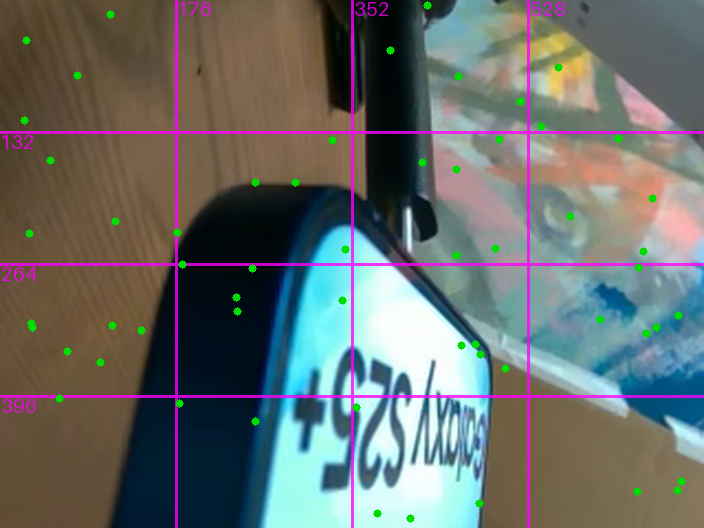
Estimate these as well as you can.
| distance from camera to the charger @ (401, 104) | 8.2 cm |
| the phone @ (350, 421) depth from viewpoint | 5.3 cm |
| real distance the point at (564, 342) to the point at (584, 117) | 46.5 cm |
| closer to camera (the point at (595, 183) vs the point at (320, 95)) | The point at (320, 95) |
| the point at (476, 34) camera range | 134.8 cm |
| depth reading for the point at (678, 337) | 90.9 cm |
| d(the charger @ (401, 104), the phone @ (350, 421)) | 4.2 cm |
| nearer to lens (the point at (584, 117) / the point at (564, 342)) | The point at (564, 342) |
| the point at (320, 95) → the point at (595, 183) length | 64.4 cm |
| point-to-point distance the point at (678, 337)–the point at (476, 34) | 72.3 cm |
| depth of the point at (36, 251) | 40.5 cm |
